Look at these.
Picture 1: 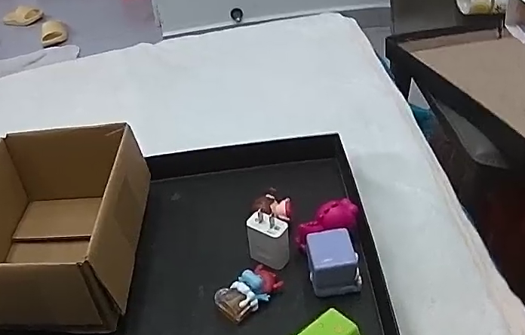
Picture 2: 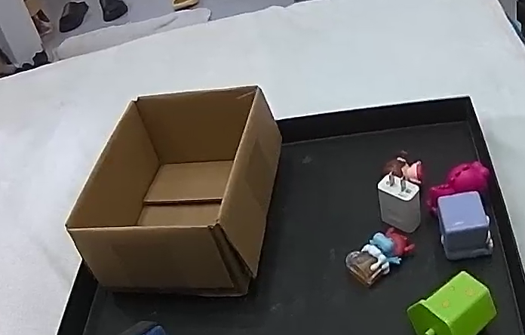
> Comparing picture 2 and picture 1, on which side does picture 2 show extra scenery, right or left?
Left.
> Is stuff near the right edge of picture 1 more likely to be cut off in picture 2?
Yes.
